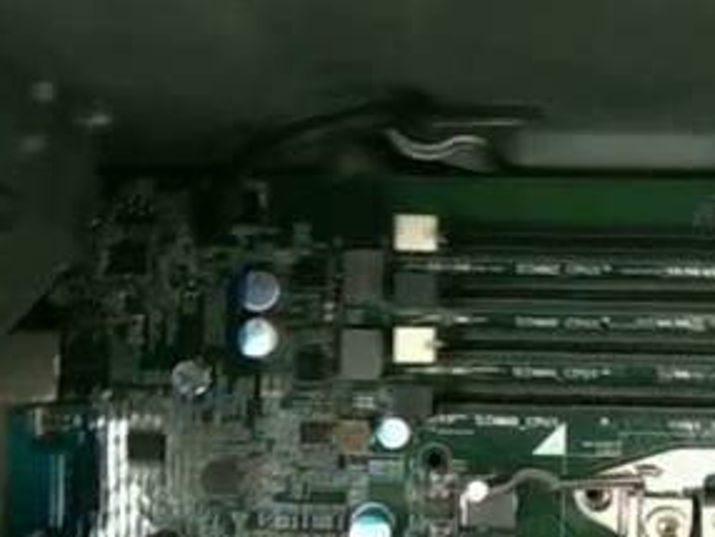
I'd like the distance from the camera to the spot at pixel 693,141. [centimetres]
It's 17.9 centimetres away.
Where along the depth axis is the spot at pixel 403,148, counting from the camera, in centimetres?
Its depth is about 18.2 centimetres.
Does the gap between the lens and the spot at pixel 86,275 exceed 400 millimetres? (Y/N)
N
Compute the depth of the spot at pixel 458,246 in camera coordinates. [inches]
Close to 7.6 inches.
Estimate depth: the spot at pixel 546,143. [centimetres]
Somewhere near 18.9 centimetres.
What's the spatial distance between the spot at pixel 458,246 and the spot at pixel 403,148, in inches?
The distance is about 0.9 inches.
